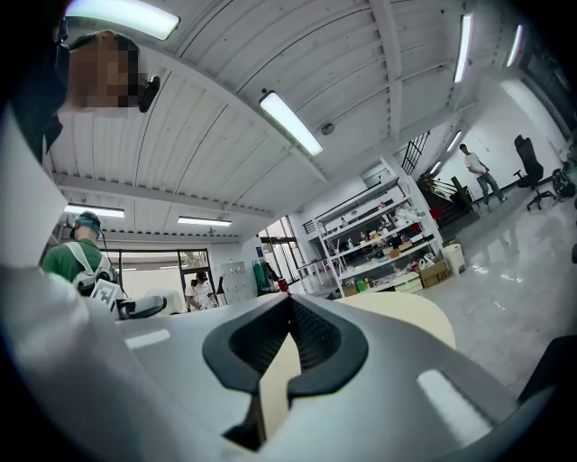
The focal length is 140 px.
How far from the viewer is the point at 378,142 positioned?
240.7 cm

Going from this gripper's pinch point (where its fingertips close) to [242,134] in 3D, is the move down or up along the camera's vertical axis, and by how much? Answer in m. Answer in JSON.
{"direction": "up", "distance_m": 1.243}

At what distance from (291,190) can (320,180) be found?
74.5 centimetres

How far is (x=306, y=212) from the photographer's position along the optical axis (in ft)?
18.32

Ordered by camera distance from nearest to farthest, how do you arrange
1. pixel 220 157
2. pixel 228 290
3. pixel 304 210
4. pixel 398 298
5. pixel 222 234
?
1. pixel 398 298
2. pixel 220 157
3. pixel 228 290
4. pixel 222 234
5. pixel 304 210

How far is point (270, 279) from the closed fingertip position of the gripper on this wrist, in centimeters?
482.4

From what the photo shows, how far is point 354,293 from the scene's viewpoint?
212.2 cm

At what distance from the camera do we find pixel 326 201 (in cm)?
531.4

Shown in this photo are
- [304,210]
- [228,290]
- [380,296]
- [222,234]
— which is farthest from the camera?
[304,210]

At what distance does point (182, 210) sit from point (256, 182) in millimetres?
1667

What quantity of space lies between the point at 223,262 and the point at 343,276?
3506mm

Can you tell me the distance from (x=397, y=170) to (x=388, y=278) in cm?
208.0

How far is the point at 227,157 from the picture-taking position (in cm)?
174.1

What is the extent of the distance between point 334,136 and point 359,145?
74.0 centimetres

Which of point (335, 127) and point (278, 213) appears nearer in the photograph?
point (335, 127)

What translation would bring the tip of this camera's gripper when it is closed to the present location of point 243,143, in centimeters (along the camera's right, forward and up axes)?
(-69.3, 154.1, 119.3)

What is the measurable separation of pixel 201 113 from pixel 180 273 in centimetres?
375.9

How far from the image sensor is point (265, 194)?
2982mm

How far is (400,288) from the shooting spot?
5.224 feet

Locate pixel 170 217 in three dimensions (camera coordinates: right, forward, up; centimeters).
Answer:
(-266.1, 232.2, 17.8)

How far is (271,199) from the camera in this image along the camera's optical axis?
329.2 cm

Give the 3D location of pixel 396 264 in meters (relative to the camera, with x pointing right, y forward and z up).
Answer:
(1.964, 2.206, -0.747)

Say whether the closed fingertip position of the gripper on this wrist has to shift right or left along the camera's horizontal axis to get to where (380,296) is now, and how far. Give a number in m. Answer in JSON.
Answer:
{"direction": "right", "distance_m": 0.494}

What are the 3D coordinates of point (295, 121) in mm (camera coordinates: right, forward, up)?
(9, 1255, 1135)

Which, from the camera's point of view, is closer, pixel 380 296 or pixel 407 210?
pixel 380 296

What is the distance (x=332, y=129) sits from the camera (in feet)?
4.84

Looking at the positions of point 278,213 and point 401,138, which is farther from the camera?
point 278,213
